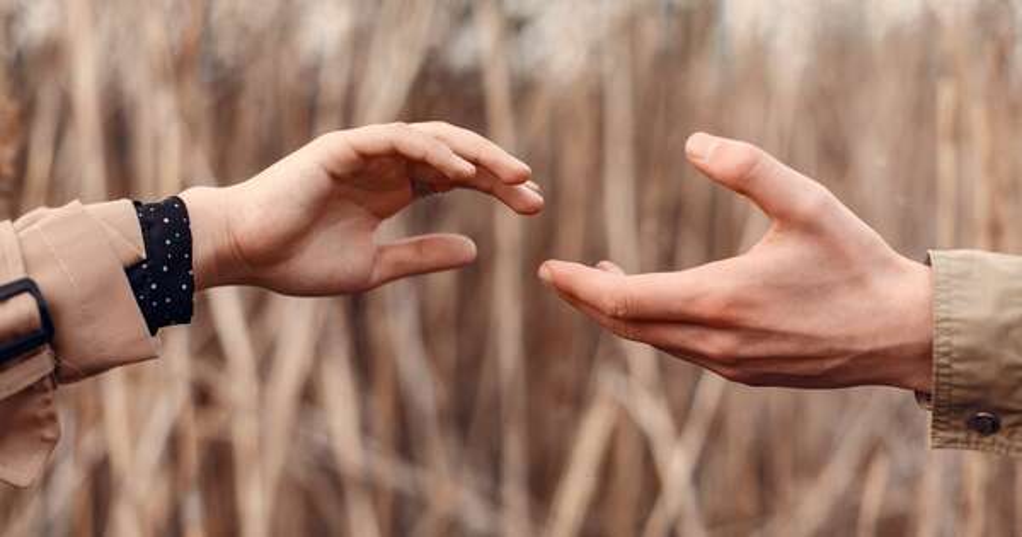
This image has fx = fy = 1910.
Input: How far back from the lens is the polka dot cuff at (164, 265)? [inches] Return JSON.
Output: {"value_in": 39.4}
Input: If I drew a straight line from the surface at (210, 198) to the polka dot cuff at (164, 265), how long would it be? [inches] Return JSON.
Output: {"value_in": 1.8}
Input: Is the surface at (246, 80) nearer the camera than the surface at (755, 299), or is it the reverse? Return JSON.
Output: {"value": "surface at (755, 299)"}
Input: In this picture, how far from the camera is the surface at (230, 63)? [inches] Return JSON.
Output: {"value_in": 53.5}
Input: distance the surface at (246, 80) and the surface at (755, 299)
[inches] Return JSON.
Output: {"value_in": 20.9}
Input: What's the depth of the surface at (210, 198) in this frame? [inches] Return JSON.
Output: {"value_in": 40.1}
